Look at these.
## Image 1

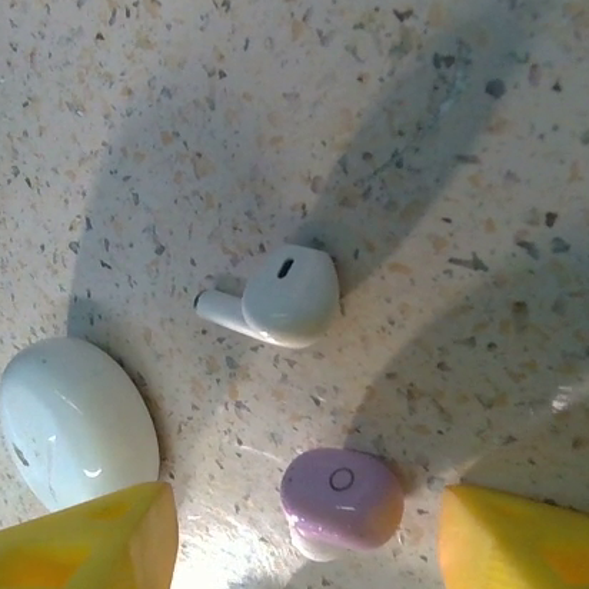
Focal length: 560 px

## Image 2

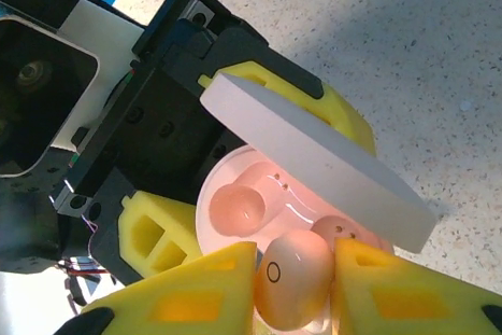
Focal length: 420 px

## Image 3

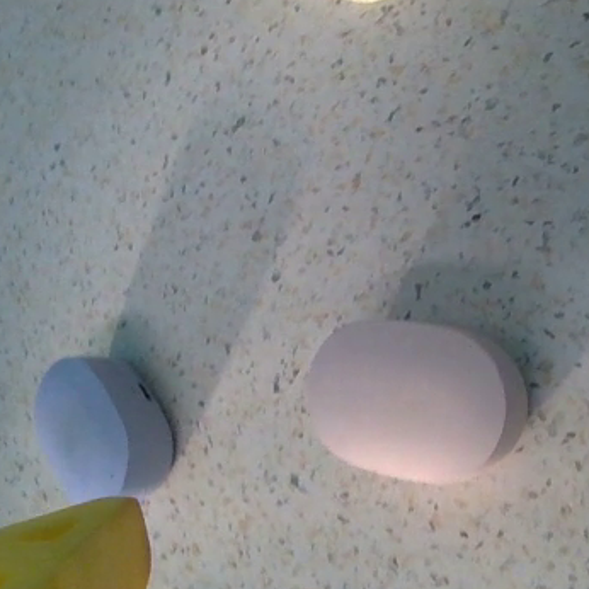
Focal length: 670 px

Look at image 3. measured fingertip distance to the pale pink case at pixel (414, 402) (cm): 8
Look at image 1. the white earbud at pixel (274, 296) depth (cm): 9
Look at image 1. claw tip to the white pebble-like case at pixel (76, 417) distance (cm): 6
